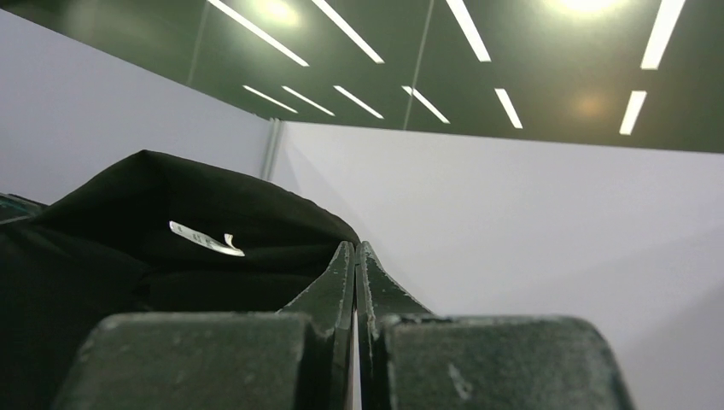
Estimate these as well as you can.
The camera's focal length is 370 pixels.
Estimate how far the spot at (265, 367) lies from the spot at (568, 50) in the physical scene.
around 196.9 centimetres

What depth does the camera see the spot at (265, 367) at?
around 3.2 centimetres

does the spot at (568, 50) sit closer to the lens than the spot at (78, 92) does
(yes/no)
no

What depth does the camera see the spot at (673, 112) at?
around 144.2 centimetres

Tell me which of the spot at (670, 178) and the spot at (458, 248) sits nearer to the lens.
the spot at (670, 178)

